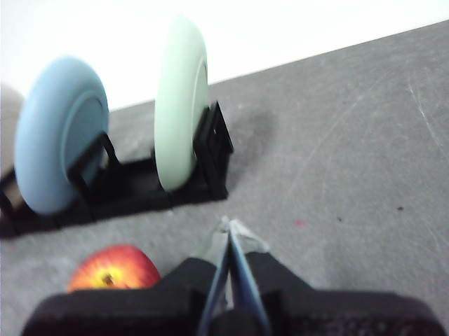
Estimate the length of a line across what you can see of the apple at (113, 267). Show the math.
Real span ~ 6.0 cm
Edges: (77, 269), (154, 265)
Span in the image = sqrt((154 - 77)**2 + (269 - 265)**2) = 77 px
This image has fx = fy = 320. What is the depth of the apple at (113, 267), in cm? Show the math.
Depth = focal length * real span / span in the image = 320 * 6.0 / 77 = 24.9 cm
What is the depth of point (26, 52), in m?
0.77
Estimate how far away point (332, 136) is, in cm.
41.4
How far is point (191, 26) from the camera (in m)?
0.33
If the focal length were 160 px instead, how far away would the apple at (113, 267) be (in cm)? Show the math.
Depth = focal length * real span / span in the image = 160 * 6.0 / 77 = 12.5 cm
